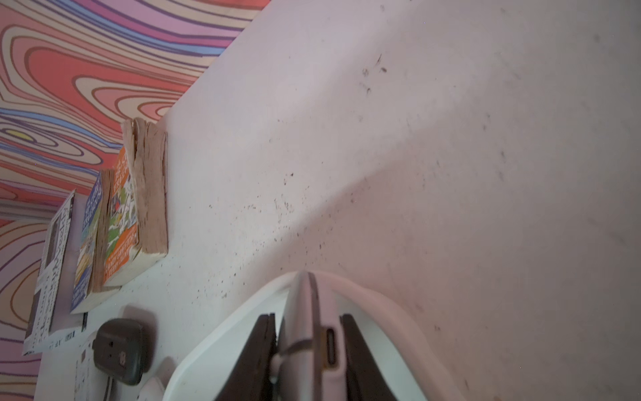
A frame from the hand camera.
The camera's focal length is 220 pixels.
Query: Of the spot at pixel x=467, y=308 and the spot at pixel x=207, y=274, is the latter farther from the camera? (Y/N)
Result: Y.
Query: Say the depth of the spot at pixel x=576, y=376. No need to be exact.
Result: Roughly 9 cm.
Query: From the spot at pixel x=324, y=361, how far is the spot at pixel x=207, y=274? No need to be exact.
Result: Roughly 21 cm.
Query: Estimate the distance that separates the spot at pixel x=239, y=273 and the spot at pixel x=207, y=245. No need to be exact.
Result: Roughly 6 cm.
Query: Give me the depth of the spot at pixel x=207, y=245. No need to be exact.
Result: Roughly 24 cm.
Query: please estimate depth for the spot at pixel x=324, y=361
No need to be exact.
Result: Roughly 6 cm.
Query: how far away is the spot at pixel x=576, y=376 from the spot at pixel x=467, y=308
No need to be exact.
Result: Roughly 4 cm.
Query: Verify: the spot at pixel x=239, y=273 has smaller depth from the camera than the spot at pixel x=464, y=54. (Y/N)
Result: N.
